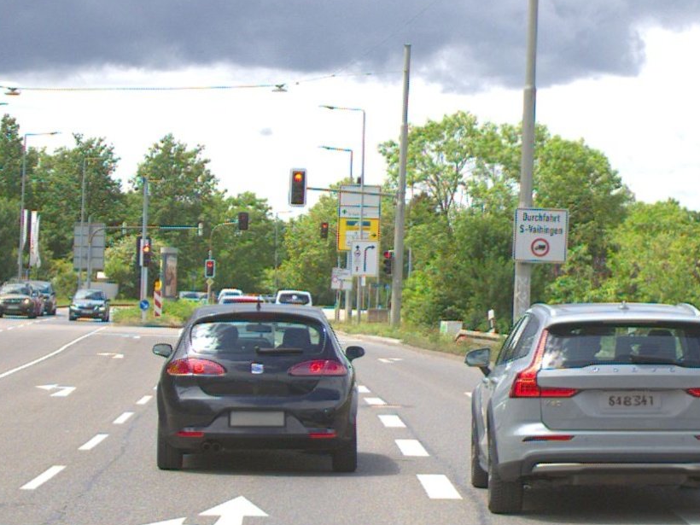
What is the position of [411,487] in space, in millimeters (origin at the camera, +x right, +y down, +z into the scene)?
(492, 1792, 23488)

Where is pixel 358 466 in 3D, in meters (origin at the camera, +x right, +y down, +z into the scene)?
(0.08, 1.82, 26.20)

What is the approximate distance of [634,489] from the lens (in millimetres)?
19303

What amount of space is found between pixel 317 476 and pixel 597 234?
43305mm

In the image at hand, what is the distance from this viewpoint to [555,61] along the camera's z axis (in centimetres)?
6809

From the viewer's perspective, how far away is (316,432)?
24.0m

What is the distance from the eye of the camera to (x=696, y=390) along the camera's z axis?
19.0 metres

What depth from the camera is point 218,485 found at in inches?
929

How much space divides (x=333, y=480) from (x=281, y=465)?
1912mm

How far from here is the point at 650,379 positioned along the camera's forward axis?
1904cm

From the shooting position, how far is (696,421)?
18907mm

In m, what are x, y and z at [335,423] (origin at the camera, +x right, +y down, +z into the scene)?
(-0.12, 1.31, 24.04)

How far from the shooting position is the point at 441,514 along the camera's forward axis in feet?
67.8

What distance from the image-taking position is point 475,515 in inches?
795
